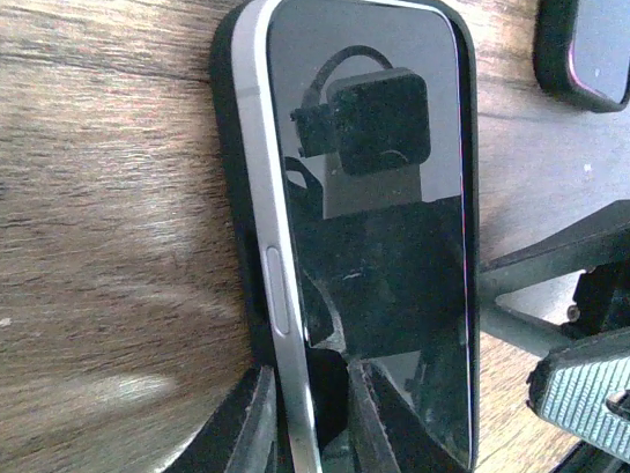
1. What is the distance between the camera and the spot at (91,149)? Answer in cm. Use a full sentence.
Seen from the camera, the spot at (91,149) lies at a depth of 7.4 centimetres.
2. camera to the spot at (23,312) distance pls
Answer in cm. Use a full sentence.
Along the camera's viewing axis, the spot at (23,312) is 7.1 centimetres out.
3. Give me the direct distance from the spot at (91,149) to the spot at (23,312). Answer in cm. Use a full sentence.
The estimated distance from the spot at (23,312) to the spot at (91,149) is 2.8 centimetres.
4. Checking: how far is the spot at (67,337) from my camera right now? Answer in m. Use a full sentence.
Relative to the camera, the spot at (67,337) sits at a depth of 0.076 metres.
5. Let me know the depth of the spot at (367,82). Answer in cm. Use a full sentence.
The camera is separated from the spot at (367,82) by 8.8 centimetres.
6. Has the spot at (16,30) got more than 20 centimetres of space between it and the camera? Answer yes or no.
No
